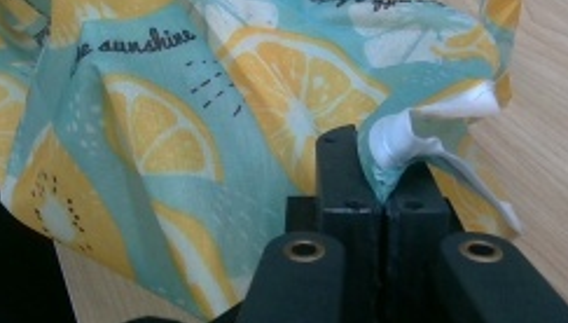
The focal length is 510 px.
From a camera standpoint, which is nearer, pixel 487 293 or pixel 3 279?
pixel 487 293

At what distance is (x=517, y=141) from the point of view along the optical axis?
0.211 meters

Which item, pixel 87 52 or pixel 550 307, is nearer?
pixel 550 307

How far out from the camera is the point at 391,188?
3.39 inches

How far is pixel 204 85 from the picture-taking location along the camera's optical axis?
12.9cm

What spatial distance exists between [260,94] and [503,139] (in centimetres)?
13.4

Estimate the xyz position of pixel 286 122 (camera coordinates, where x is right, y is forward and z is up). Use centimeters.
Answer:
(0.1, 11.9, 0.9)

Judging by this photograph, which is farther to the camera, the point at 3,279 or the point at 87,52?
the point at 3,279

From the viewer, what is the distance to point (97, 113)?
136 mm

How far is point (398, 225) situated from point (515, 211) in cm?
13.3

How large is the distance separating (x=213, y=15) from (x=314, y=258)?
0.084 metres

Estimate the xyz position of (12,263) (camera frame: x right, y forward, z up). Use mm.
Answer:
(-137, 268, -51)

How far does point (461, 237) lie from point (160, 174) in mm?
75

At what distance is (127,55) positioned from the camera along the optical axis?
132 millimetres

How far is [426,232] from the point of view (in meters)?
0.079

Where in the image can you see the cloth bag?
[407, 136]

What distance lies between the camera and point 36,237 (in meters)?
0.282

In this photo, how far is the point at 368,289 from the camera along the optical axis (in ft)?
0.268
